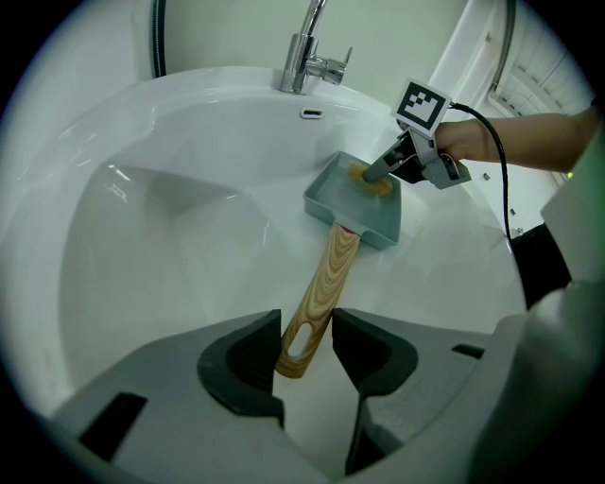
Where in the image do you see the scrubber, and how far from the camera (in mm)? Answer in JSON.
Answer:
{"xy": [371, 179], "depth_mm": 243}

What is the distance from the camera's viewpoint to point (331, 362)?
0.433 ft

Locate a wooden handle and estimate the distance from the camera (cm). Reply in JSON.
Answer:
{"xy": [325, 289], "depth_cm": 11.2}

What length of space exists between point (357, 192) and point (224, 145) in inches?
10.07

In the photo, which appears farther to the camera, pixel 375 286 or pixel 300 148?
pixel 300 148

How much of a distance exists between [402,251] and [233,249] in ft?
0.898

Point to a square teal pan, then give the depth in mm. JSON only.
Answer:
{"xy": [368, 210], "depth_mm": 262}

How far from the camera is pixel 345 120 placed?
24.2cm

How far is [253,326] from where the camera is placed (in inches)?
2.59

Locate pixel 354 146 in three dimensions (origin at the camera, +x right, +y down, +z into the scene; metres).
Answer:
(0.128, -0.245, 0.314)

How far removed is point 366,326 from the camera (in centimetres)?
6.6

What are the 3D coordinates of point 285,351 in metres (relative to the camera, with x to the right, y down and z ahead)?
(-0.013, 0.081, 0.090)

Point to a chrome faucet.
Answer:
(307, 57)

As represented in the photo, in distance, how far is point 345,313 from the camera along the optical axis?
0.085 m

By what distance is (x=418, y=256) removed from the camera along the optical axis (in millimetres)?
233

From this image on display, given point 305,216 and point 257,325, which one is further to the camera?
point 305,216

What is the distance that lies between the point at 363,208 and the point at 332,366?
0.259 metres

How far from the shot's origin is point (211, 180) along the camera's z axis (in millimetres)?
169

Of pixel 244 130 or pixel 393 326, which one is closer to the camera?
pixel 393 326

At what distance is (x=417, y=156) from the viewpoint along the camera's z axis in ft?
0.547

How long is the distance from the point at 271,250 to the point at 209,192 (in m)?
0.124
